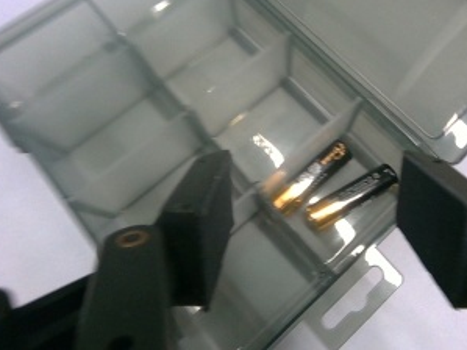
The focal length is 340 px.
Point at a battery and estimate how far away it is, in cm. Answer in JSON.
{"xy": [370, 185], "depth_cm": 17.4}
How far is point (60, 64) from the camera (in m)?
0.196
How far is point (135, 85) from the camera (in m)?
0.187
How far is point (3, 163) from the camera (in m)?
0.189
